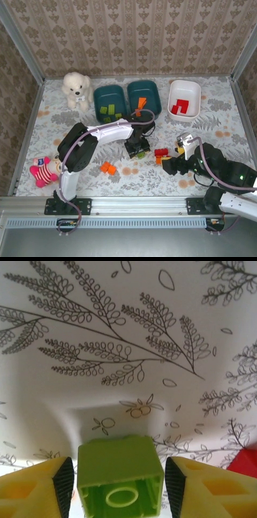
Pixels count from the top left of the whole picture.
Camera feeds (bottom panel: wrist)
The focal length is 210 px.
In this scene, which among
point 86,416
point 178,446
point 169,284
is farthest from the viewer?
point 178,446

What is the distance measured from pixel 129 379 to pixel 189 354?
0.024 metres

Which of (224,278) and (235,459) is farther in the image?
(235,459)

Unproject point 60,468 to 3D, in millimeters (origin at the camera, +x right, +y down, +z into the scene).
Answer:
(-25, 30, 77)

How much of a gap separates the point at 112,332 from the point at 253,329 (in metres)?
0.051

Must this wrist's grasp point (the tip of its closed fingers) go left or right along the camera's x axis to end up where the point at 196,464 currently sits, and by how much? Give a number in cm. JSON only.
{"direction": "right", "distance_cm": 3.0}

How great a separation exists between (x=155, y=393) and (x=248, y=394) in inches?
1.71

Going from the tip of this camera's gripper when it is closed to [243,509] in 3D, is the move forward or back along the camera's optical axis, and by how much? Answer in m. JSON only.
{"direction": "back", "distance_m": 0.034}

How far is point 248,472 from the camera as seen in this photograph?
110mm

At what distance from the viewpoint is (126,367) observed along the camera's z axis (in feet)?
0.252

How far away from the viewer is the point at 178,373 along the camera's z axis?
82 millimetres

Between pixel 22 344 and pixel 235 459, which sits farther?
pixel 235 459

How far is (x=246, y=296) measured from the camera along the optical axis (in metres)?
0.070

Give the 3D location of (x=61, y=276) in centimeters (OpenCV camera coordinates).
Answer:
(-1.9, -3.2, 5.7)

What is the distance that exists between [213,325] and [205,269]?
19mm

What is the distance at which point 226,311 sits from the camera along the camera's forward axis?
0.072 m

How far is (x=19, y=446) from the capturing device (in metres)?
0.088

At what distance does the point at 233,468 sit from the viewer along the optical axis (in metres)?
0.120

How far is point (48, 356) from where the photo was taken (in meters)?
0.069

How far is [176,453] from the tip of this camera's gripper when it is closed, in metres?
0.032

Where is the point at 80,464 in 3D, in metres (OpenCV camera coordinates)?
(-0.019, 0.029, 0.080)

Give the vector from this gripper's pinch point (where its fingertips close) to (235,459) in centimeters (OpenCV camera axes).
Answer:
(6.4, 0.4, 2.5)

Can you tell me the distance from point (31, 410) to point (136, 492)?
53 millimetres

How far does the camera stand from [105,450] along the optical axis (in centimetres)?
8.6

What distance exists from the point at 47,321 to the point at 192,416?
0.235 ft

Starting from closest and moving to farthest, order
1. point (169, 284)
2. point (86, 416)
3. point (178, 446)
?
point (169, 284) < point (86, 416) < point (178, 446)

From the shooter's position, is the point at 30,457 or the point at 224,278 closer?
the point at 224,278
